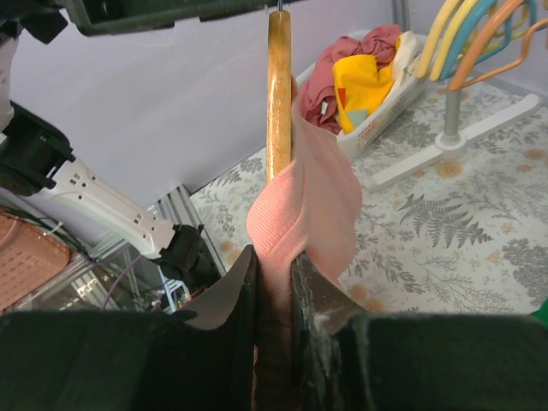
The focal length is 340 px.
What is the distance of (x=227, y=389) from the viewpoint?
0.062 metres

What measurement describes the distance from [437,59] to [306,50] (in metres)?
0.618

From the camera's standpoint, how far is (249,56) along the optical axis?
772mm

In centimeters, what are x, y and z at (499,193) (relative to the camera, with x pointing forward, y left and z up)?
(57.5, -38.6, 2.7)

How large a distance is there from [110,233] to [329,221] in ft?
2.825

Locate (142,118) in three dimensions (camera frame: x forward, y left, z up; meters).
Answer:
(0.745, 0.300, 0.203)

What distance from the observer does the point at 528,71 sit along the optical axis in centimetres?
67.7

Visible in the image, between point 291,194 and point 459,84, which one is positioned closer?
point 291,194

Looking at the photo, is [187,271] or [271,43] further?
[187,271]

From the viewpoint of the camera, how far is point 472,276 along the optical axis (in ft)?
1.678

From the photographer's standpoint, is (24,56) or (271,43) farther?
(24,56)

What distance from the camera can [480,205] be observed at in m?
0.575

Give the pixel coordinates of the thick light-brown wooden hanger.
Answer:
(278,86)

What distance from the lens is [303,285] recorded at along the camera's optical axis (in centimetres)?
9.8

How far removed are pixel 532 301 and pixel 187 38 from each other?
0.762 m

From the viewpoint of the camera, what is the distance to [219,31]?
71.0 centimetres

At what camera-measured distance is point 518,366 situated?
3.1 centimetres

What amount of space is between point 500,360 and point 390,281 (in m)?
0.555
